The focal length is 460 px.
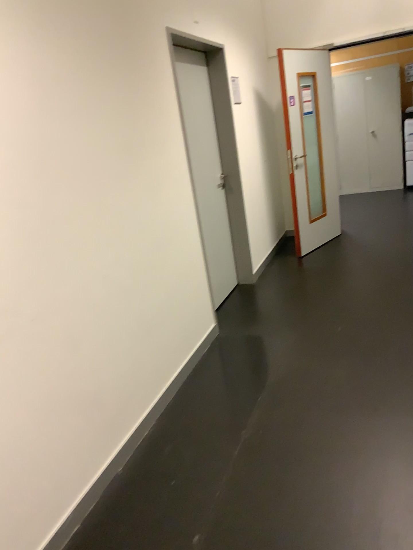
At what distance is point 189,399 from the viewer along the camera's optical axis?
2533mm

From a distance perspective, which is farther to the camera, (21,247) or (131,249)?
(131,249)

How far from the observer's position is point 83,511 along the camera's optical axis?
1.84 m

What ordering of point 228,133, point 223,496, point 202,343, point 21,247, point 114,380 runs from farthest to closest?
point 228,133, point 202,343, point 114,380, point 223,496, point 21,247

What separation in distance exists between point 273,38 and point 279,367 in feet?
12.3

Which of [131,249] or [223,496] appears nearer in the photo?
[223,496]

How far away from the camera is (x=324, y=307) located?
348cm

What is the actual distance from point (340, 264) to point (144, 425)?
2.75 m

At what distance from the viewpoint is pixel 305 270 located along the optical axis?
436cm

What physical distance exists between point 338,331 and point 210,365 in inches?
35.2

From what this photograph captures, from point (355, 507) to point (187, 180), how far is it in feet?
6.81

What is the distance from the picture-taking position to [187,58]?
11.1 ft

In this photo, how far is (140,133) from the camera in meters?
2.42

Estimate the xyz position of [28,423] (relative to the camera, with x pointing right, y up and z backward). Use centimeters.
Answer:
(-63, -55, -162)

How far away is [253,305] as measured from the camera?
12.4 ft

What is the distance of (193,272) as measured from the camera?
3.08 m

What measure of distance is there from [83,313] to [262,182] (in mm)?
3232

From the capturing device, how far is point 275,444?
208 centimetres

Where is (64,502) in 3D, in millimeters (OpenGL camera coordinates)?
(-550, -913, -1783)

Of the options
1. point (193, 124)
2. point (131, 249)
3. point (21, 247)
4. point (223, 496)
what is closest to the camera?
point (21, 247)

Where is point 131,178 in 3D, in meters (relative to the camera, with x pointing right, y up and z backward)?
(-0.38, 0.46, -2.33)

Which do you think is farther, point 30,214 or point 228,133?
point 228,133

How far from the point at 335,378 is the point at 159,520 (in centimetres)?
122
